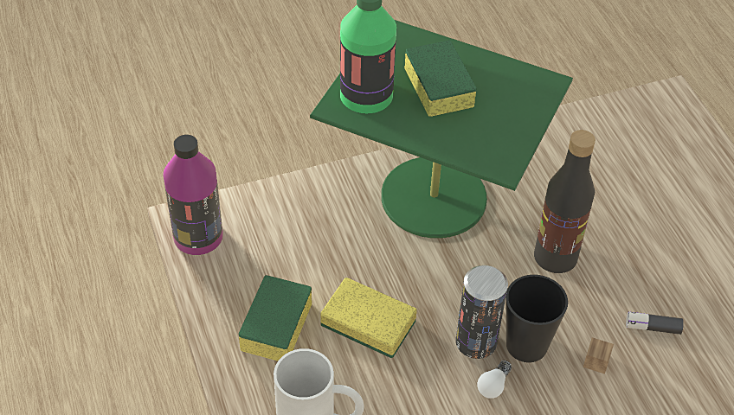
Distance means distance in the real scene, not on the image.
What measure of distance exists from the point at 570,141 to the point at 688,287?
29.9cm

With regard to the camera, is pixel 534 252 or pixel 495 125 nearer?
pixel 495 125

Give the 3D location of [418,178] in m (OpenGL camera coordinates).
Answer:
(0.073, 0.041, -1.704)

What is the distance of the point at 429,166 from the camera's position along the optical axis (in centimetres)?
171.9

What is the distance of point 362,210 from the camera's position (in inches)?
65.87

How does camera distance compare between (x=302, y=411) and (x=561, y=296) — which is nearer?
(x=302, y=411)

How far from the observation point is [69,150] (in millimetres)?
2636

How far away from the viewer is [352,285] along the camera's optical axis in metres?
1.554

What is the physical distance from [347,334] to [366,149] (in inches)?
46.03

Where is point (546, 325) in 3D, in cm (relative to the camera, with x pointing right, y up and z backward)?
(21.6, -14.2, -143.5)

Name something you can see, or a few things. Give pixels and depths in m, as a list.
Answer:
- sponge [275,318]: 1.505 m
- battery [654,322]: 1.536 m

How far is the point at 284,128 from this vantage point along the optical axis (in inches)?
106.04

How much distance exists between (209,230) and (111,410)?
76.4 cm

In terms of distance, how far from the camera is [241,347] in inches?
59.39

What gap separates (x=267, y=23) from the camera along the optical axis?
2.922 metres

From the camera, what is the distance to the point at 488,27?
2.932 metres

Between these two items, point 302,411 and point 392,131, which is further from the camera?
point 392,131

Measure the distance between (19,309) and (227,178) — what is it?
52.1 cm
